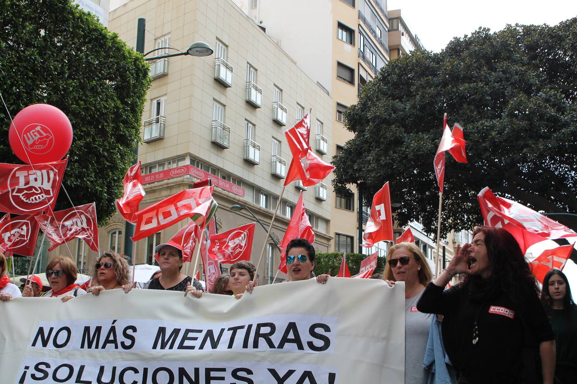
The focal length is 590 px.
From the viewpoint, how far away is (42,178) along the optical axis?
6.72 metres

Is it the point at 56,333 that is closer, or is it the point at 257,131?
the point at 56,333

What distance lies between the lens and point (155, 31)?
2877cm

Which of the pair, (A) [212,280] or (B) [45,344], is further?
(A) [212,280]

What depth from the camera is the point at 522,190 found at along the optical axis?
58.7 feet

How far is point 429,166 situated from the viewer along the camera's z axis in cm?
1853

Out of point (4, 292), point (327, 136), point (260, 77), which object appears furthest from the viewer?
point (327, 136)

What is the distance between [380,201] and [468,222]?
475 inches

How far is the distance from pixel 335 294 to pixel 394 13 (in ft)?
164

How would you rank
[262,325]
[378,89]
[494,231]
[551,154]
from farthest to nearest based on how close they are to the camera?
[378,89], [551,154], [262,325], [494,231]

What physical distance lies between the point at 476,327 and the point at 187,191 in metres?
4.19

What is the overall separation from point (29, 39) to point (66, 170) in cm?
305

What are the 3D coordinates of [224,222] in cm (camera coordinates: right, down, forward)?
(-300, 144, 2764)

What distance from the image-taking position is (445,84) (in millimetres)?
18891

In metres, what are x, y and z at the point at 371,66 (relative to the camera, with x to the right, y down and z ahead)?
(6.10, -9.25, 43.34)

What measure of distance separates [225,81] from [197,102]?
7.68 ft

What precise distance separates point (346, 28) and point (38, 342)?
1528 inches

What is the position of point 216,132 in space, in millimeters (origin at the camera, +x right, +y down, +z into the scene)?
(-3352, -2739, 27203)

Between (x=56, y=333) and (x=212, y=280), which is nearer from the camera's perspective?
(x=56, y=333)

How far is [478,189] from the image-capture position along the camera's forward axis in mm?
18219

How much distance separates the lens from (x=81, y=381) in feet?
14.4

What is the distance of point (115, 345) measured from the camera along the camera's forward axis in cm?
448

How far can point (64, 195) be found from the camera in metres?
14.1
